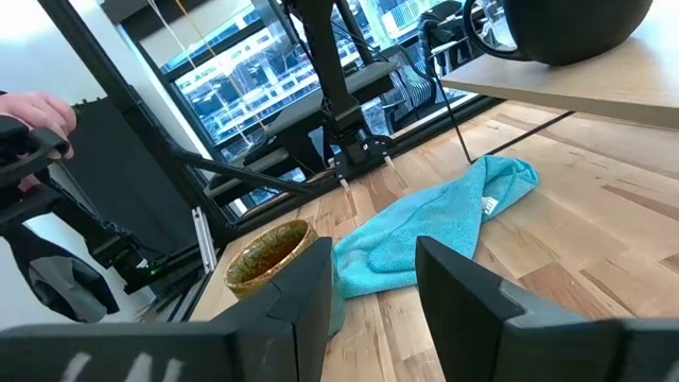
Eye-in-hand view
Looking through the camera, the spot at pixel (410,264) is about three hundred ninety-three millimetres away.
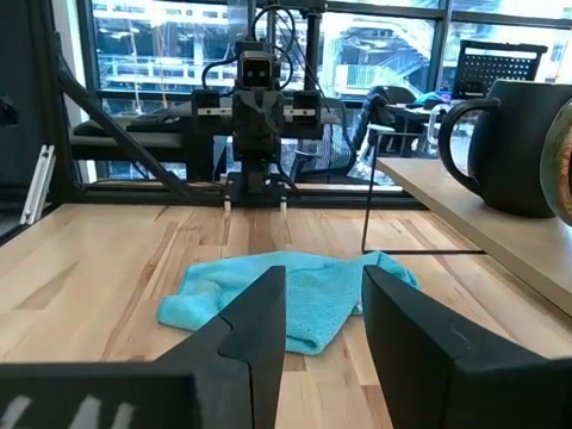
Looking through the camera, the spot at pixel (477,311) is about four hundred fifty-six millimetres away.
